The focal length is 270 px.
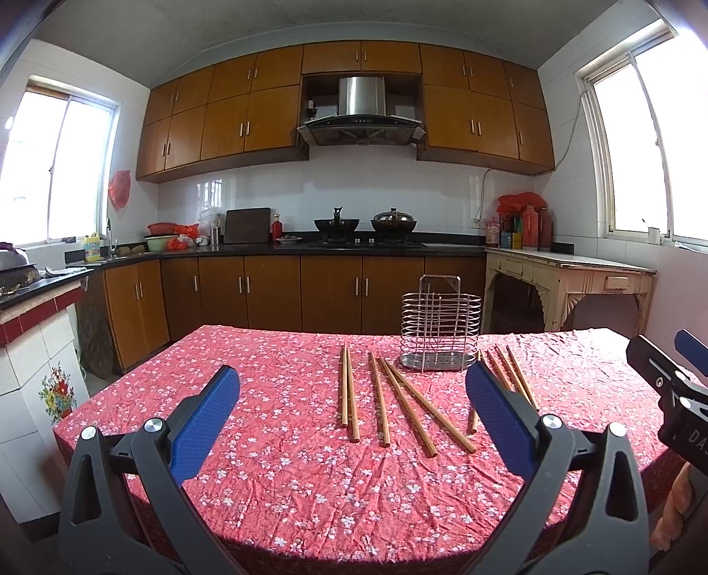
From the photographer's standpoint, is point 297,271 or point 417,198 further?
point 417,198

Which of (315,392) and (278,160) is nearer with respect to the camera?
(315,392)

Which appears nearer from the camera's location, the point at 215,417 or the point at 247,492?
the point at 215,417

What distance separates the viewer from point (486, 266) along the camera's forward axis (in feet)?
5.030

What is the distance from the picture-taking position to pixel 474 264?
5.177ft

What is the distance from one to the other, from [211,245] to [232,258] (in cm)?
64.4

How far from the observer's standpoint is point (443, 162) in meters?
1.994

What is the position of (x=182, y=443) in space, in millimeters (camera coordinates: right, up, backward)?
(-54, -50, -63)

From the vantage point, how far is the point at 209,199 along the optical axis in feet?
7.060

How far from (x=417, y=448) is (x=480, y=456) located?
2.96 inches

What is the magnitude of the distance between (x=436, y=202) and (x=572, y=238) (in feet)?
3.719

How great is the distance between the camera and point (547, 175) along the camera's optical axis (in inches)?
67.44

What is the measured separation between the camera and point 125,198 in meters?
1.630

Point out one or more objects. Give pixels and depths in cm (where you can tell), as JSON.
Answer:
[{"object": "wire utensil holder", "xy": [440, 330]}, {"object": "red flowered tablecloth", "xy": [288, 486], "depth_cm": 20.9}, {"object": "cream side table", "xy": [571, 276], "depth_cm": 77.6}]

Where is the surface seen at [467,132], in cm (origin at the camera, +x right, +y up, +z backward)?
(80.6, 109.4, -159.1)

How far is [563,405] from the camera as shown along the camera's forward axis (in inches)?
11.66

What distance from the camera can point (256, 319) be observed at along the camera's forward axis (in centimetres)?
172.1

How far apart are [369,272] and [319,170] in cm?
103.4
